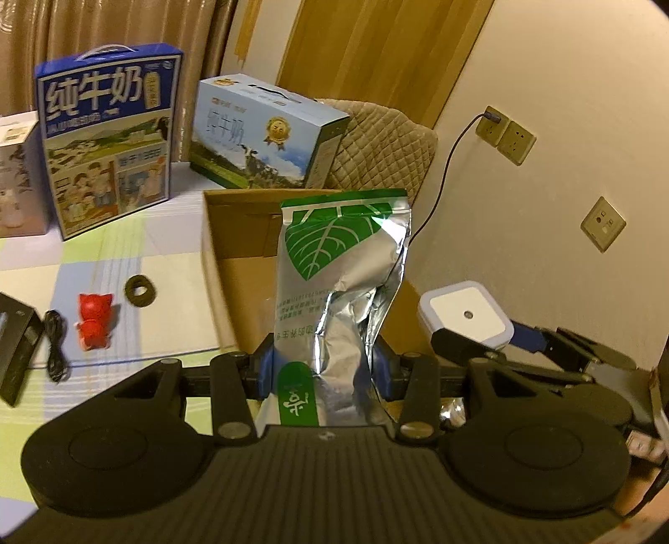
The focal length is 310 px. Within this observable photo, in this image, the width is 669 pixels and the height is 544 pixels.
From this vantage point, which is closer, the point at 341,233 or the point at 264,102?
the point at 341,233

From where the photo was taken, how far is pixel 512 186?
25.67 inches

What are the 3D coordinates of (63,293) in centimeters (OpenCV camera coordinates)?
(-37.1, 4.0, 32.3)

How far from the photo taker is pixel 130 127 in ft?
1.18

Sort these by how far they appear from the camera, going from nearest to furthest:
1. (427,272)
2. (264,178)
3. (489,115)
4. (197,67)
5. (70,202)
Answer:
(70,202), (264,178), (489,115), (427,272), (197,67)

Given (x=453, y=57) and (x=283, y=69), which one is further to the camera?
(x=453, y=57)

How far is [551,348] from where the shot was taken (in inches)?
7.34

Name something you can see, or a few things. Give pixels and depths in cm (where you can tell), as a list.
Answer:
- night light (464, 318): 21.1 cm
- dark ring (141, 290)
- black box (13, 352)
- black cable (57, 347)
- open cardboard box (238, 272): 45.8 cm

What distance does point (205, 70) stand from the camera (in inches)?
43.11

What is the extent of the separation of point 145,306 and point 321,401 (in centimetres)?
34.7

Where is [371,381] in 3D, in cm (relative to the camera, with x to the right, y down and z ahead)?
(1.8, 4.8, 12.1)

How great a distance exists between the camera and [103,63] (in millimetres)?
258

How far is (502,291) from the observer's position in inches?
27.97

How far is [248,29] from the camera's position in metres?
0.72

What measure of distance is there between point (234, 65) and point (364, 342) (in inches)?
43.94

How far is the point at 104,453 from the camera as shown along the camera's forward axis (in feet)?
0.14

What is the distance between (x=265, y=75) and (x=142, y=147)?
379 mm

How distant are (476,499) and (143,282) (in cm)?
43.7
